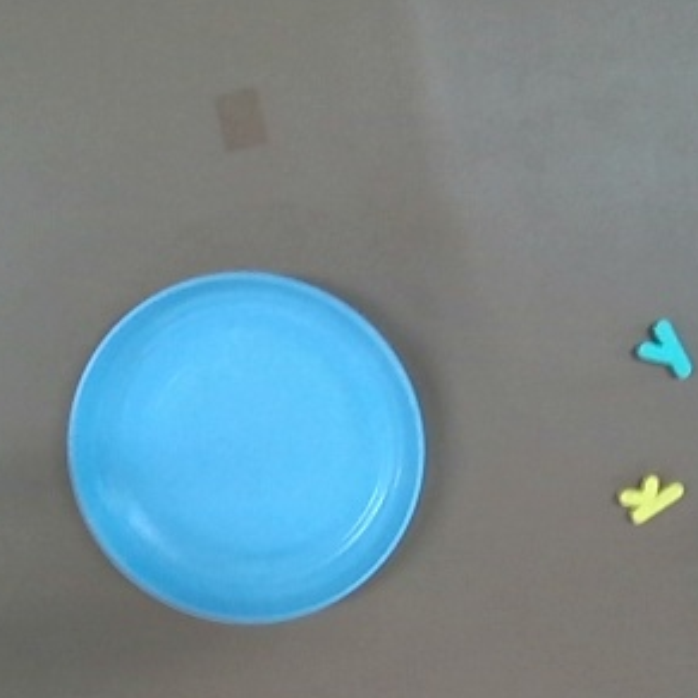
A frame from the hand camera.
(1) How wide is the blue plate from the gripper's point of view? I need it in cm. Leave out the unit.
Solution: 20.0
(2) i need the depth for the blue plate
I need it in cm. Leave out the unit.
Solution: 53.6
